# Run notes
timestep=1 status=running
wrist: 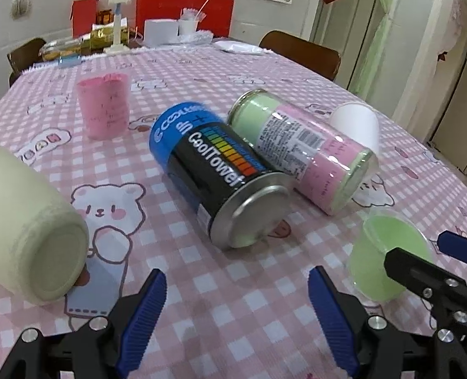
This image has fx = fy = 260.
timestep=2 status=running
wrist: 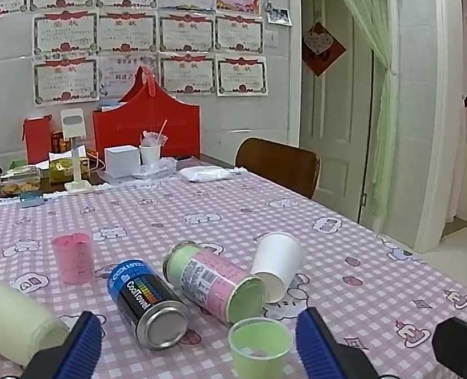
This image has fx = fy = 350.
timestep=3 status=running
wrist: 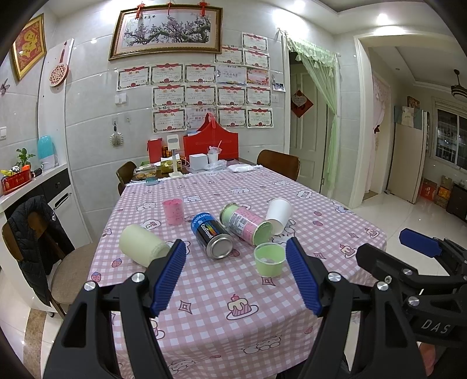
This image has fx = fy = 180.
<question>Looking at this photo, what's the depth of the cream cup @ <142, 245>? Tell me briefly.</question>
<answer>Estimated at 310 mm.</answer>
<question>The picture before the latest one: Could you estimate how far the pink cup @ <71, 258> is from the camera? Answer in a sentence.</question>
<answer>That's 452 mm.</answer>
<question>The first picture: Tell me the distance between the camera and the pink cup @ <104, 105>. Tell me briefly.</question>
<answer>234 mm from the camera.</answer>
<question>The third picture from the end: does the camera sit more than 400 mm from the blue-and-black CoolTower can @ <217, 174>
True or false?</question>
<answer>false</answer>
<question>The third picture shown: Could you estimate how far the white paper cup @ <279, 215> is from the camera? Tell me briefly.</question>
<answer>Depth: 443 mm.</answer>
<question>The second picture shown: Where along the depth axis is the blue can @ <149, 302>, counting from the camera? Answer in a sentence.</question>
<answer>The depth is 340 mm.</answer>
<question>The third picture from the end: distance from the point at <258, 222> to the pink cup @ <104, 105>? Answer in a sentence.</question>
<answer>That's roughly 202 mm.</answer>
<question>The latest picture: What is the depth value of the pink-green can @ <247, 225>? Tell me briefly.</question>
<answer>Depth: 396 mm.</answer>
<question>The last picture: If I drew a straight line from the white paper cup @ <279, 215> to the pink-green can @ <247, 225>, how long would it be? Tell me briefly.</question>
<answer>98 mm</answer>
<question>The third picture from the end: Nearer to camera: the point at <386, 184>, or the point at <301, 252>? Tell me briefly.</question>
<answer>the point at <301, 252></answer>
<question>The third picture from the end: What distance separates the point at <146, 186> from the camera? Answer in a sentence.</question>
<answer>That's 213 mm.</answer>
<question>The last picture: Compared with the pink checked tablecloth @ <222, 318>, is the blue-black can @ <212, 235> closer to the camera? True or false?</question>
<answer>false</answer>
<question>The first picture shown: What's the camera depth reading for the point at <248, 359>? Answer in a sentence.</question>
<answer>It's about 119 mm away.</answer>
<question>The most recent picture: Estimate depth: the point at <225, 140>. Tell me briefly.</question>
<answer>Approximately 1315 mm.</answer>
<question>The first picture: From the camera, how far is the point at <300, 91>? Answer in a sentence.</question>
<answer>The point at <300, 91> sits about 497 mm away.</answer>
